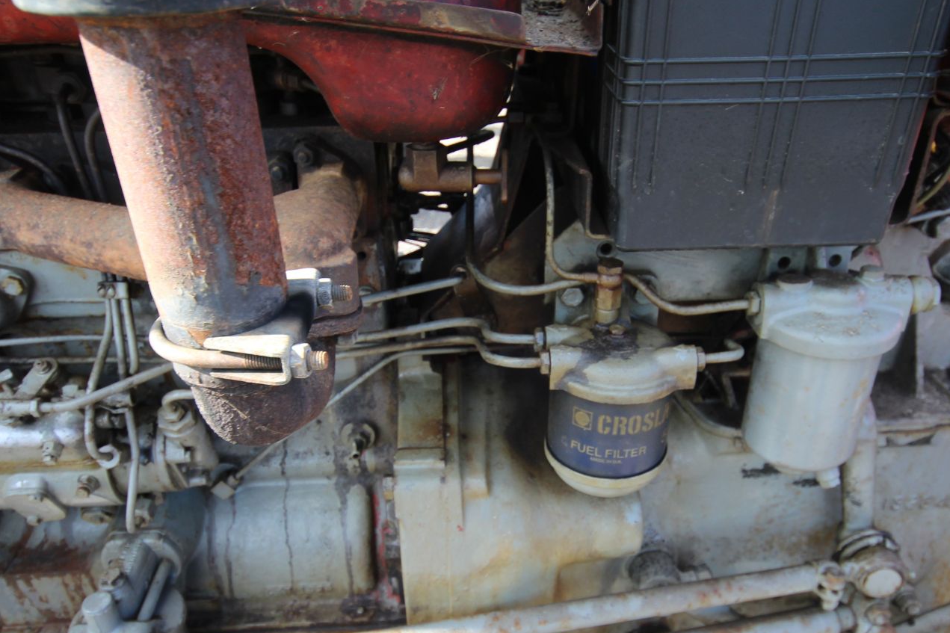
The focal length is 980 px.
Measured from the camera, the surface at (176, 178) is 0.408 m away.
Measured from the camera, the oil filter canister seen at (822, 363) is 0.638 m away.
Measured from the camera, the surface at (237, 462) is 0.789 m away.
